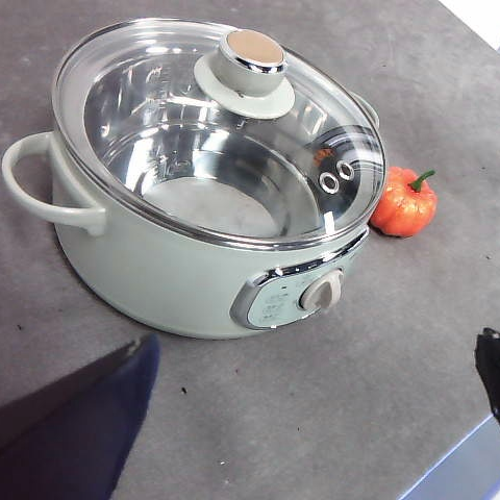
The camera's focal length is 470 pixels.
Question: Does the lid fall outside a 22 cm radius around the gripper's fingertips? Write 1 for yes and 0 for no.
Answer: 1

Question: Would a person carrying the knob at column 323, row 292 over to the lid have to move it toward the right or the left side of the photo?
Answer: left

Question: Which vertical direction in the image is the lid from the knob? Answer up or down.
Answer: up

